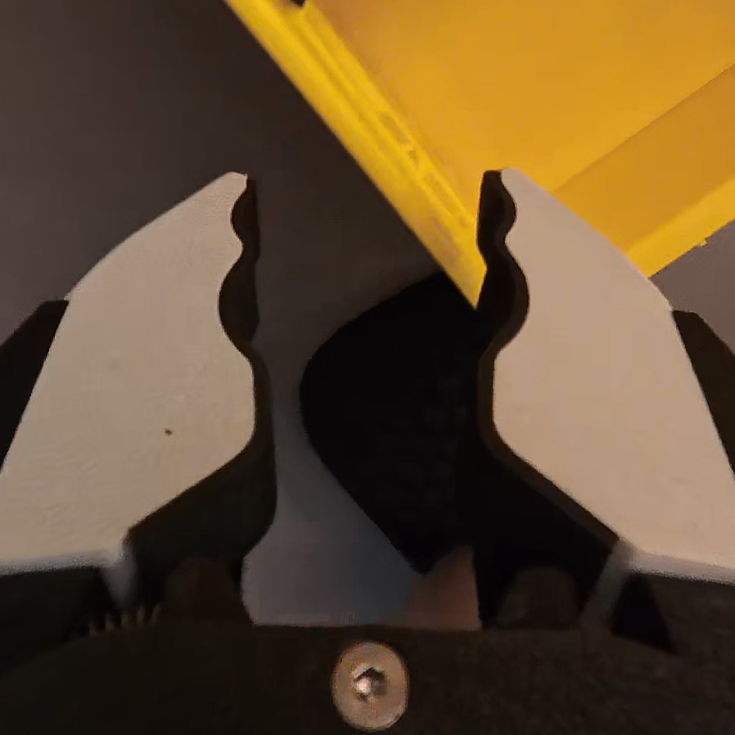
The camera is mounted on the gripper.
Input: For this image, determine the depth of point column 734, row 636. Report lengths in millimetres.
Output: about 63mm
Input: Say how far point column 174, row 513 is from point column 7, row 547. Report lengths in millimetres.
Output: about 15mm
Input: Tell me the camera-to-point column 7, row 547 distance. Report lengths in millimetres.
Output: about 68mm
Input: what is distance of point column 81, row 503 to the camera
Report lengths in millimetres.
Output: about 71mm
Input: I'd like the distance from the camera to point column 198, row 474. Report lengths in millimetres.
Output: about 73mm
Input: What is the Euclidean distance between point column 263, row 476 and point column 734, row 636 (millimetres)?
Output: about 48mm
